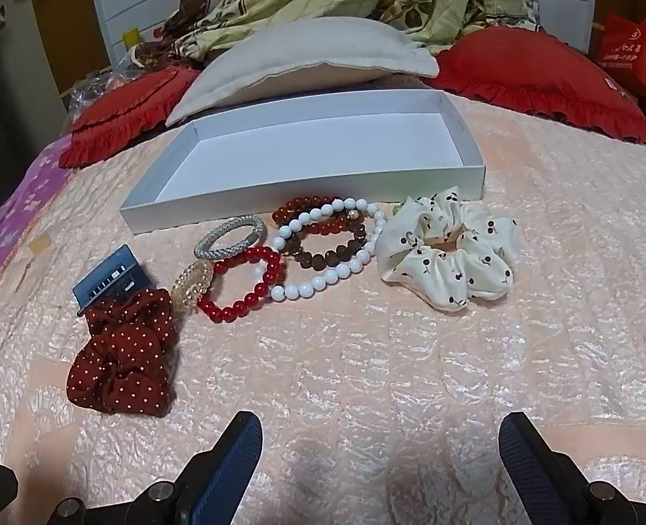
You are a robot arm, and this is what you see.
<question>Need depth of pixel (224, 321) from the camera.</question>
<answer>Roughly 9.0in.</answer>
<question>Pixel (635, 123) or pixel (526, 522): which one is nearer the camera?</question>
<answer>Pixel (526, 522).</answer>
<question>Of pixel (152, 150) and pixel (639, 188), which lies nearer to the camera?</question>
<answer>Pixel (639, 188).</answer>
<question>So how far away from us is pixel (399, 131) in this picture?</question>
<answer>Roughly 15.2in.</answer>
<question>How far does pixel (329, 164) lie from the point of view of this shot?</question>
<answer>Roughly 13.7in.</answer>
